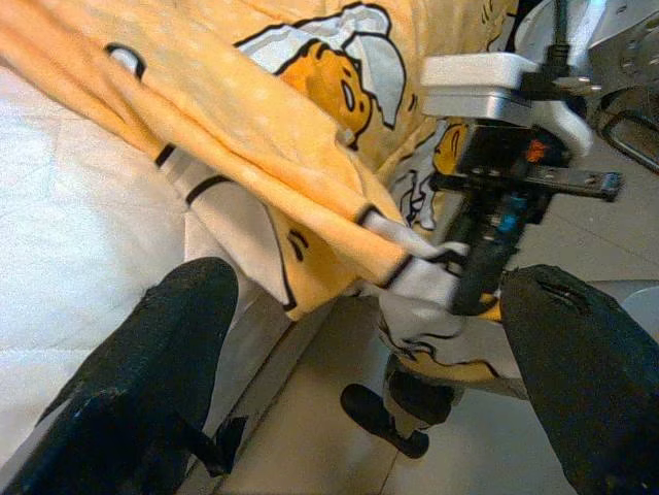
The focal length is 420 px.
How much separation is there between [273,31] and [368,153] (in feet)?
0.52

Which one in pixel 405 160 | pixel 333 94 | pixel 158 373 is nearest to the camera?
pixel 158 373

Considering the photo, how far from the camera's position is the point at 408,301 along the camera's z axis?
22.4 centimetres

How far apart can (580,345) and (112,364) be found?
77mm

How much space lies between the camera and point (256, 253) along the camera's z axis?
1.018 ft

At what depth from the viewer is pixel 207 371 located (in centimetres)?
8.2

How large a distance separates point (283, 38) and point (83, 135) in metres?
0.21

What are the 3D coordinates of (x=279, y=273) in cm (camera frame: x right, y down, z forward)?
(-4.0, 2.0, 30.7)

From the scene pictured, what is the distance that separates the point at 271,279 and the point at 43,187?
0.558 ft

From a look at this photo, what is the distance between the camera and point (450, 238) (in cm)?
23.3

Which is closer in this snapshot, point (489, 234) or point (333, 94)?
point (489, 234)

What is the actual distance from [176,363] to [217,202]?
0.25 m

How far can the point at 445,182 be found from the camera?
253 millimetres

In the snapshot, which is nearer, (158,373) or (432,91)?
(158,373)

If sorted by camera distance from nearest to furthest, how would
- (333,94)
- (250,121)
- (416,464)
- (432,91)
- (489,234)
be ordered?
(432,91) < (489,234) < (250,121) < (333,94) < (416,464)

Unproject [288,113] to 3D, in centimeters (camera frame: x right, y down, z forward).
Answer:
(-3.2, -9.4, 29.6)

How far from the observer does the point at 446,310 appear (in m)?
0.22

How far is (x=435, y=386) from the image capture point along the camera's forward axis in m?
0.48

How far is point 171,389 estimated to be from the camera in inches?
2.66

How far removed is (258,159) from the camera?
0.733 feet

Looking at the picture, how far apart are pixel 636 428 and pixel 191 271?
8.2cm

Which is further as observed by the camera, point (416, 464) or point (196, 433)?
point (416, 464)

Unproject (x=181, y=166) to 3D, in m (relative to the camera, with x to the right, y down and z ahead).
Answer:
(-0.111, -0.058, 0.304)
